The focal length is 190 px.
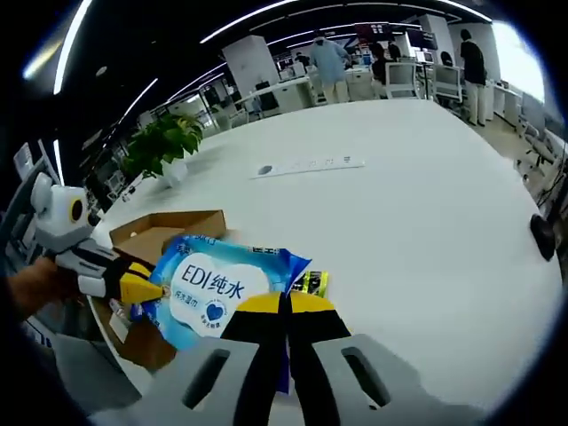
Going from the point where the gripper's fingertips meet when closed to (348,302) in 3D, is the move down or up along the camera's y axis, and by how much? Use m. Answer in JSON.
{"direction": "down", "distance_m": 0.053}

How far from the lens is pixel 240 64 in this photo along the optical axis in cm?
411.2

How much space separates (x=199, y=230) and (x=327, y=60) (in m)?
2.546

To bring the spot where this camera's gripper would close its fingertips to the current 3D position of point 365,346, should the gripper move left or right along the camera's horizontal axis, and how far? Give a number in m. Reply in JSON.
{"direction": "right", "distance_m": 0.017}

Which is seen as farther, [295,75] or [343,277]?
[295,75]

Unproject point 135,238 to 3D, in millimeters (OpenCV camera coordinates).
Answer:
(-377, 72, 358)

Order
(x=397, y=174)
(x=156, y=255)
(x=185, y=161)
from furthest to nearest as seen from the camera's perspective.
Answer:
(x=185, y=161), (x=397, y=174), (x=156, y=255)

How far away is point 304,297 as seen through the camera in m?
0.097

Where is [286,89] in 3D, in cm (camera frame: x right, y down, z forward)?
(2.0, -192.8, 255.0)

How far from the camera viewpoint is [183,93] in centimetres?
466.3

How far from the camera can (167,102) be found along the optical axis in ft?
15.213

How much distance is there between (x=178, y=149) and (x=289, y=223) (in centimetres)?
55.1

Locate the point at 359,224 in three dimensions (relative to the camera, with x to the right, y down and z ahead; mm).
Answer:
(113, 23, 266)

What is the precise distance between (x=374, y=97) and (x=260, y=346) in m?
2.910

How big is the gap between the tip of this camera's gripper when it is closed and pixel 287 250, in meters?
0.028

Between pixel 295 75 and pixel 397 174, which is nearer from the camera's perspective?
pixel 397 174

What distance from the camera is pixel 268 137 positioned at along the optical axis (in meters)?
0.684

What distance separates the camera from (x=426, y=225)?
0.720ft

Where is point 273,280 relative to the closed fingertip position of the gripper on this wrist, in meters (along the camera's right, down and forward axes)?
(-0.020, -0.003, 0.003)

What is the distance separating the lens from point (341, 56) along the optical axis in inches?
68.01

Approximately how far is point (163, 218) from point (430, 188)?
59.9 centimetres

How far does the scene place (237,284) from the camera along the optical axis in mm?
134

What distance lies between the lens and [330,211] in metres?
0.306

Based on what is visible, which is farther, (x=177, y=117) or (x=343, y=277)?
(x=177, y=117)

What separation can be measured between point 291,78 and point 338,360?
18.500 ft

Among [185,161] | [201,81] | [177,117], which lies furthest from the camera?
[201,81]

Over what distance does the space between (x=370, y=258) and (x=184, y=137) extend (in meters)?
0.687
